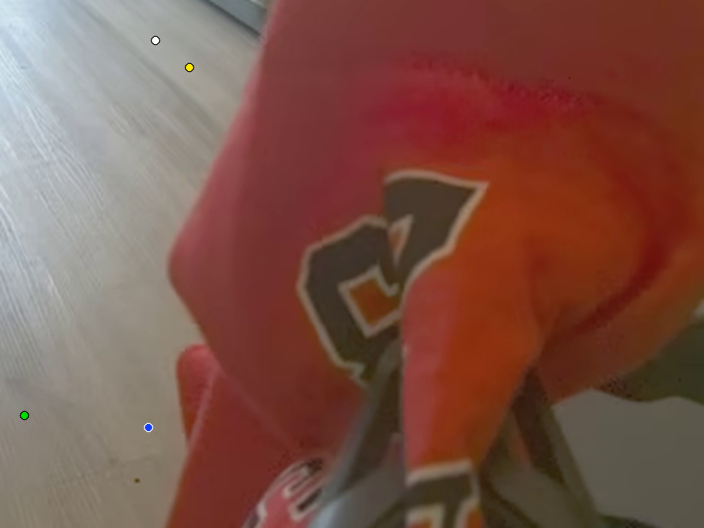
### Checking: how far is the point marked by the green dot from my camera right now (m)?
About 0.89 meters

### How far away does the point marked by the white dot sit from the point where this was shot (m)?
About 1.95 meters

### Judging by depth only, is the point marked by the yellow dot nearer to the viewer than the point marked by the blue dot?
No

